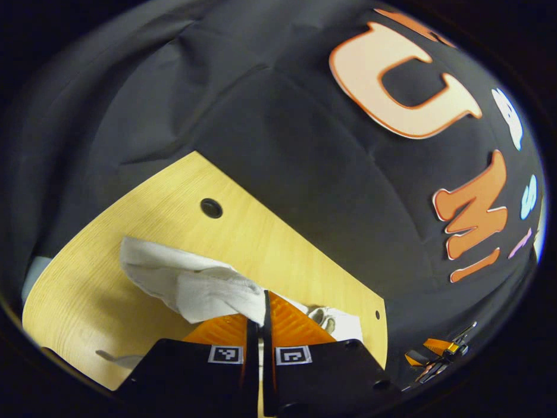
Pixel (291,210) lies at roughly 55.3 centimeters from the camera.
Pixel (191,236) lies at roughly 33.7 centimeters from the camera.
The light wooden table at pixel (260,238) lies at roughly 47.6 centimeters from the camera.
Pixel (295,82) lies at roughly 30.8 centimeters from the camera.
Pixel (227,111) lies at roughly 38.1 centimeters from the camera.
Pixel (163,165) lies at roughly 42.0 centimeters from the camera.
